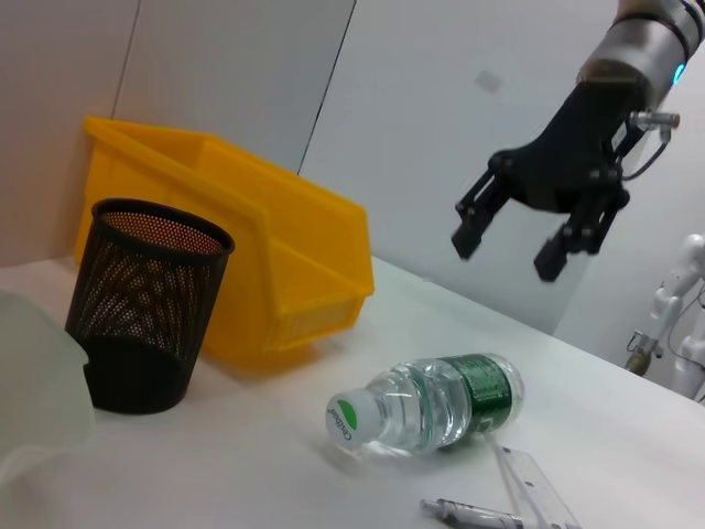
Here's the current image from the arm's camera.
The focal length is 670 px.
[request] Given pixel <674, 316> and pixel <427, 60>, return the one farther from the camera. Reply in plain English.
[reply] Pixel <674, 316> is deeper.
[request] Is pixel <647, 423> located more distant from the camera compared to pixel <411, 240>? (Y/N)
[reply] N
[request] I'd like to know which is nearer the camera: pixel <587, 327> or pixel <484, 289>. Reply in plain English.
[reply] The nearer one is pixel <484, 289>.
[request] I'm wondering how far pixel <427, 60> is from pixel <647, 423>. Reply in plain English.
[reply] roughly 19.2 in
